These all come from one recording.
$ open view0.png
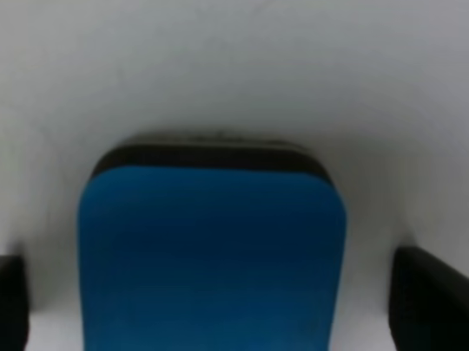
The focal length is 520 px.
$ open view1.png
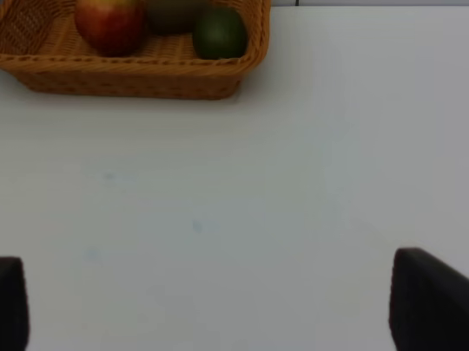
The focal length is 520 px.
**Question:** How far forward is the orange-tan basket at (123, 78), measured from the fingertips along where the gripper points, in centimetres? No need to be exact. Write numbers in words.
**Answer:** Forty-two centimetres

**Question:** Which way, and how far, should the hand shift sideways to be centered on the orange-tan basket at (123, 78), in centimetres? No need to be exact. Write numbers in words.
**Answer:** Left by seven centimetres

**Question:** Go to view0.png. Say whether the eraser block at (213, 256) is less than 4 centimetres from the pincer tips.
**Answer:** Yes

